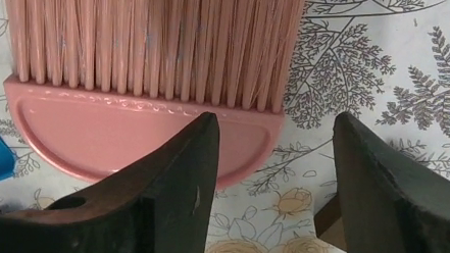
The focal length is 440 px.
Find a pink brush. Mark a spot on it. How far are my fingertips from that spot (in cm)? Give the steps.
Where the fingertips would meet: at (275, 122), depth ≈ 14.9 cm
Pink brush: at (154, 37), depth ≈ 18.6 cm
Forward = object depth - fingertip depth = 18.6 - 14.9 = 3.7 cm
Right of the fingertips ≈ -5.1 cm
Down from the fingertips ≈ -3.1 cm
Straight-line distance = sqrt(forward^2 + right^2 + down^2) = sqrt(3.7^2 + (-5.1)^2 + (-3.1)^2) = 7.0 cm
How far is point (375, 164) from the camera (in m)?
0.097
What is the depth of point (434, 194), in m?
0.081
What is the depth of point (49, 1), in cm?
17.4
